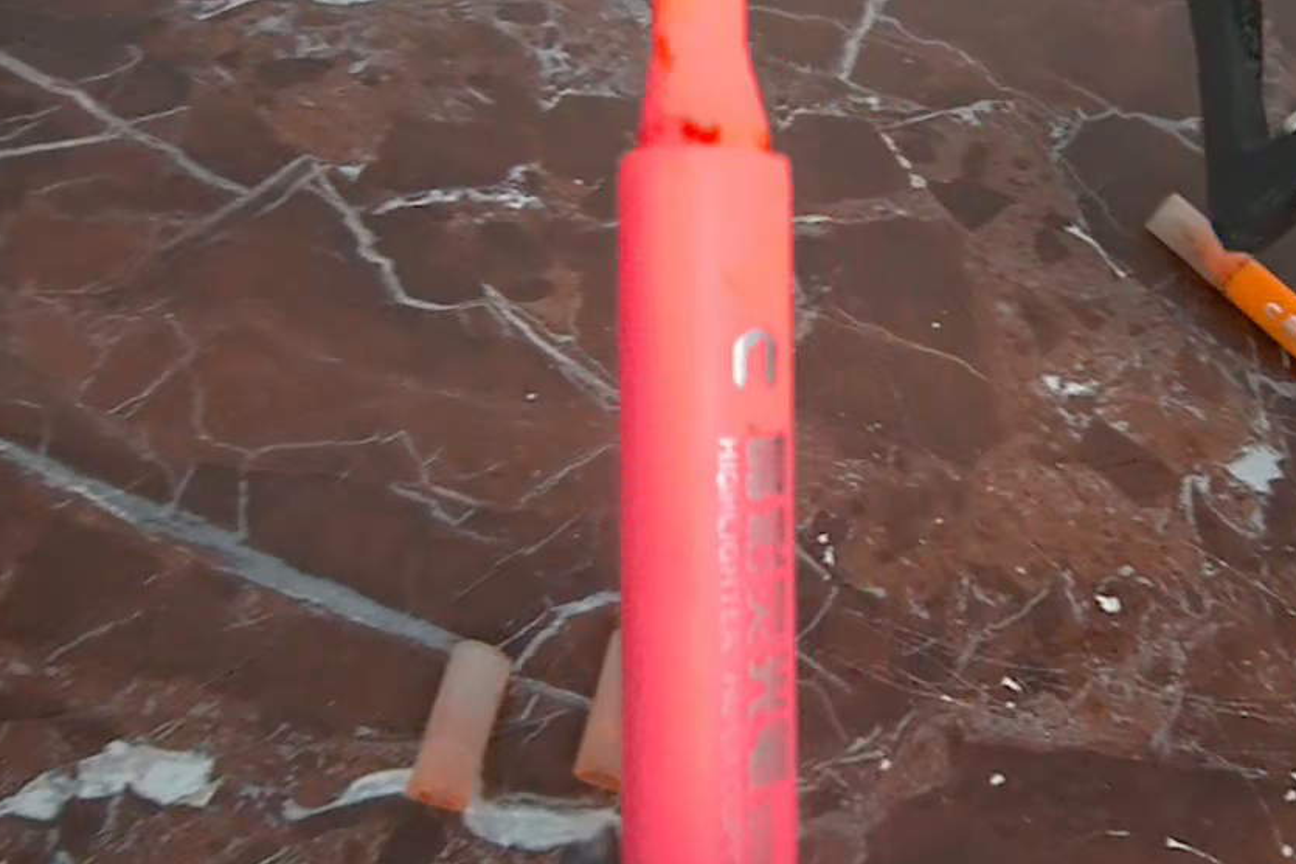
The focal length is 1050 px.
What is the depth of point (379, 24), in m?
0.402
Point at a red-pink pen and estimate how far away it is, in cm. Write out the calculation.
Pixel: (705, 180)
Edge pixels: (622, 556), (790, 554)
Span in pixels = √((790 - 622)² + (556 - 554)²) = 168 px
Real span ≈ 1.3 cm
Depth = focal length × real span / span in pixels = 1050 × 1.3 / 168 = 8.1 cm
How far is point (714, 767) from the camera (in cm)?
7.9
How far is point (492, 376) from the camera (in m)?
0.328
